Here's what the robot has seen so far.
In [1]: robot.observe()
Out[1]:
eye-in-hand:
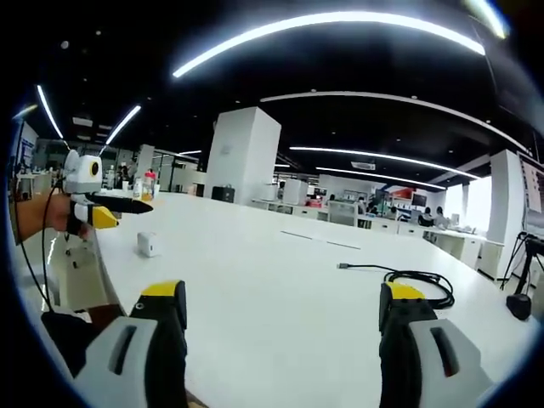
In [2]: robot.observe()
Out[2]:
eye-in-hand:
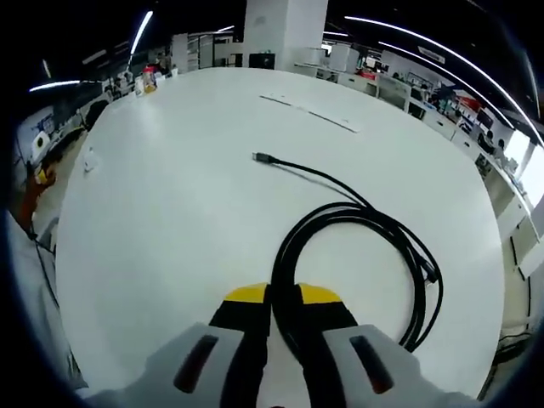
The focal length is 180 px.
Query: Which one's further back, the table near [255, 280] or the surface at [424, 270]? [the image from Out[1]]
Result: the surface at [424, 270]
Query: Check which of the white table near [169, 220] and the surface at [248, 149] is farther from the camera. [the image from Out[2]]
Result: the surface at [248, 149]
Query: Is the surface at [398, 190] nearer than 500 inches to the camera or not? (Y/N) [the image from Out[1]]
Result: Y
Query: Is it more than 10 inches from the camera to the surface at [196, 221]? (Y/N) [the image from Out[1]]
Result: Y
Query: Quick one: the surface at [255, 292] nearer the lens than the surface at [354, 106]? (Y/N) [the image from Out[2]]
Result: Y
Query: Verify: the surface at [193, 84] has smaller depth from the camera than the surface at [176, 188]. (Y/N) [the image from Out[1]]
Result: Y
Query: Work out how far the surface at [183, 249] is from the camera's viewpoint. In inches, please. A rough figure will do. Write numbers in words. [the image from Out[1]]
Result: thirteen inches
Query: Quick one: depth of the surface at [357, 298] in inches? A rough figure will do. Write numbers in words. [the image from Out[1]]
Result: nine inches
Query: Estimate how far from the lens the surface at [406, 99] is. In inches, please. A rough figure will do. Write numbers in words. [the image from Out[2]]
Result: forty-seven inches
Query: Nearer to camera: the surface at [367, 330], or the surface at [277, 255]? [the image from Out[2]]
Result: the surface at [367, 330]
